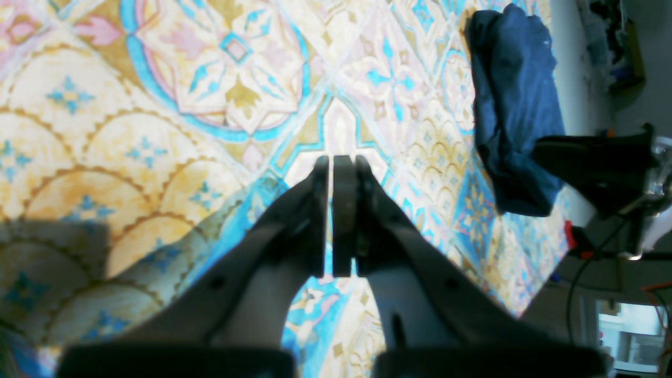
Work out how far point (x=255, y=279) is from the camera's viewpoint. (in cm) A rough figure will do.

about 7 cm

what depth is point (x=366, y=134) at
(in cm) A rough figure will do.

about 19 cm

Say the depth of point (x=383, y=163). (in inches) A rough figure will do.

about 8 in

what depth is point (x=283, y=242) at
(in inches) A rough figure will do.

about 3 in

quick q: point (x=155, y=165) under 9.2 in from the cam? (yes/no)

yes

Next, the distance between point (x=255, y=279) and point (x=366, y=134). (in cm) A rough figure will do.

about 14 cm

